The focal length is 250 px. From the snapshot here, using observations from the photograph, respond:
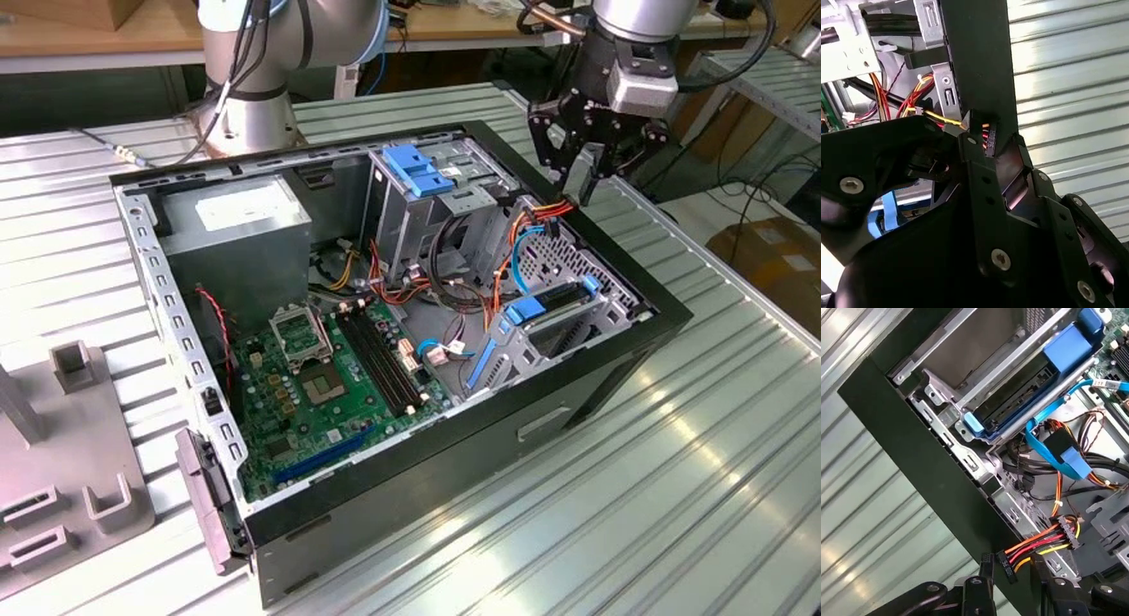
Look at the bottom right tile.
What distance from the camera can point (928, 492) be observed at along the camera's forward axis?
180 millimetres

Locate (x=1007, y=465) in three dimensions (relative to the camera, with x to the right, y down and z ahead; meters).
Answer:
(0.036, 0.004, 0.281)

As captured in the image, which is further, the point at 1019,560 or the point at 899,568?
the point at 899,568

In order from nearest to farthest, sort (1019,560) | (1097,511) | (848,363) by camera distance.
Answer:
1. (1019,560)
2. (1097,511)
3. (848,363)

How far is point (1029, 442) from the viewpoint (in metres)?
0.23

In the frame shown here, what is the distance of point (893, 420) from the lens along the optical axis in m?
0.18

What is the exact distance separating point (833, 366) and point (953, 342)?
9.56 inches

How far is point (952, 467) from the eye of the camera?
0.18 m

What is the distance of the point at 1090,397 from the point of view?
30.3cm

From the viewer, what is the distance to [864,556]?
1.300 feet

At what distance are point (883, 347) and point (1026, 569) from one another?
179 mm

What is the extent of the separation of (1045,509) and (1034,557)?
0.640 feet

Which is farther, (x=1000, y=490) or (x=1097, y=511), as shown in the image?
(x=1097, y=511)

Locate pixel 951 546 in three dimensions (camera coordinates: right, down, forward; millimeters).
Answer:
(-33, 121, 366)

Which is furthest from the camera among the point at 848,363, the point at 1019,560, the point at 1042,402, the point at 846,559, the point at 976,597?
the point at 846,559

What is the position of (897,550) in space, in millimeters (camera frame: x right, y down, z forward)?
(-115, 133, 384)

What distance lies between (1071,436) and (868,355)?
14.7 cm

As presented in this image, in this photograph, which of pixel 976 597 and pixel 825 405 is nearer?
pixel 976 597

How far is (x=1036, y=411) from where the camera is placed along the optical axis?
18.8 cm

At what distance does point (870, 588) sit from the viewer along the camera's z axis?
39.8cm

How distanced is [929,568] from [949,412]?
268 mm

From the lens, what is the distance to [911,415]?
0.586 ft

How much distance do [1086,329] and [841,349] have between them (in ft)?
1.14
